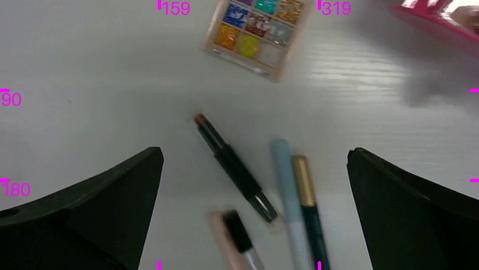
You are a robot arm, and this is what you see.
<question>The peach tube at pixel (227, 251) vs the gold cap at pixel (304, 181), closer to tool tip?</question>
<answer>The gold cap.</answer>
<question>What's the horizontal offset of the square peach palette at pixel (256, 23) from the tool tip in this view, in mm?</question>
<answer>1 mm right.</answer>
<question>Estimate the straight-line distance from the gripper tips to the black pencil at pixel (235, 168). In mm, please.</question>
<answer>~117 mm.</answer>
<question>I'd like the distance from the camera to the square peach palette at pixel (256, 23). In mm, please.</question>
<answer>~254 mm.</answer>
